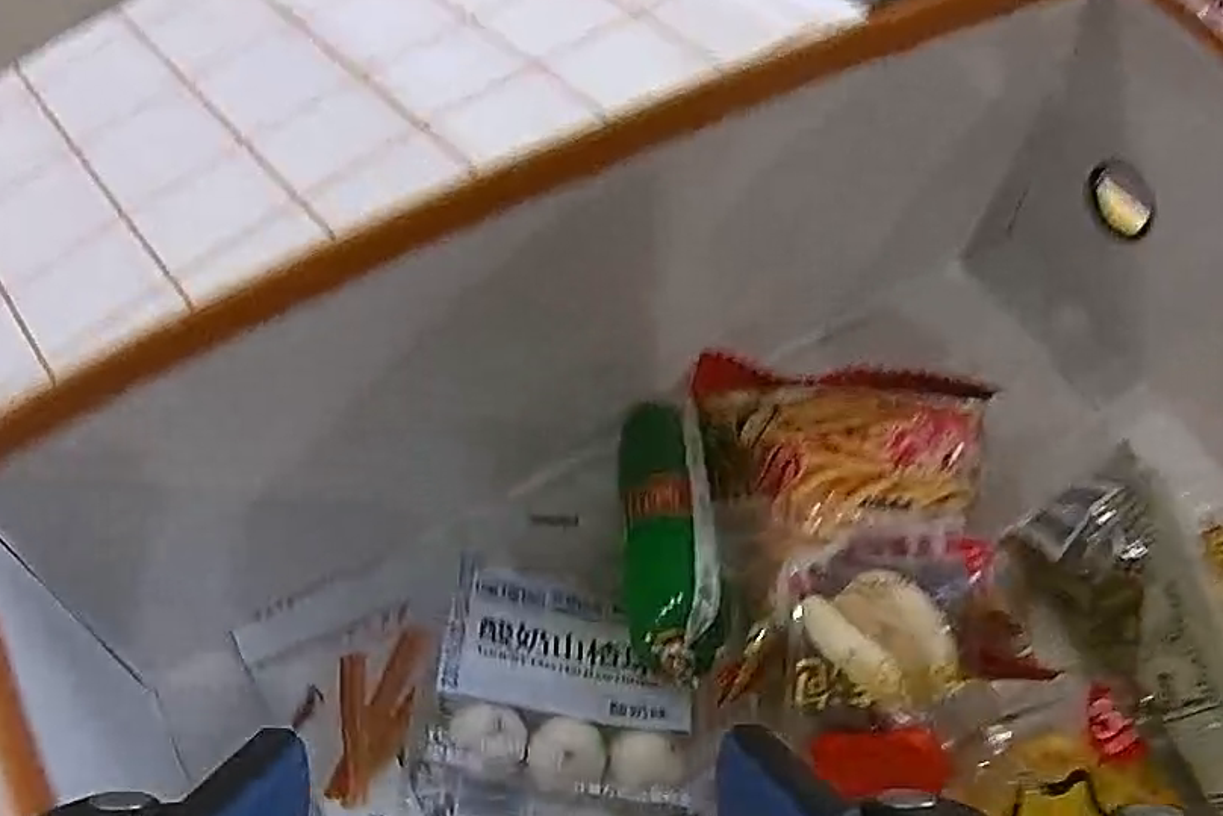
Is the white lemon-print cloth at (235, 121) at a smaller or larger distance from the camera than the green sausage? Say closer or farther.
Answer: farther
To drag the green sausage across to the white lemon-print cloth at (235, 121), does it go up or down in the image?
Answer: up
Going by the photo, to move the white lemon-print cloth at (235, 121) to where the green sausage is, would you go right or left?
Answer: right
is the green sausage more than 0.04 m across
Reply YES or NO.
Answer: NO
